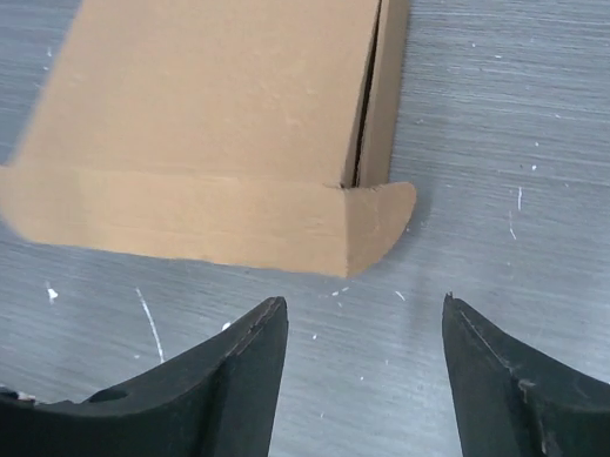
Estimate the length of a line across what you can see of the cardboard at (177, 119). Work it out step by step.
Real size ≈ 27.0 cm
Opposite edges: (32, 119), (395, 119)
Size in pixels = 395 - 32 = 363 px
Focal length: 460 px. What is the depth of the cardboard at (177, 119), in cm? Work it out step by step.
Distance = focal length · real size / size in pixels = 460 · 27.0 / 363 = 34.2 cm
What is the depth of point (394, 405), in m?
0.347
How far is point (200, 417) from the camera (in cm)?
7.6
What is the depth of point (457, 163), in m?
0.352
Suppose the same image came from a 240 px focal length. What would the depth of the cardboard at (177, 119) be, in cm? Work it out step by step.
Distance = focal length · real size / size in pixels = 240 · 27.0 / 363 = 17.9 cm
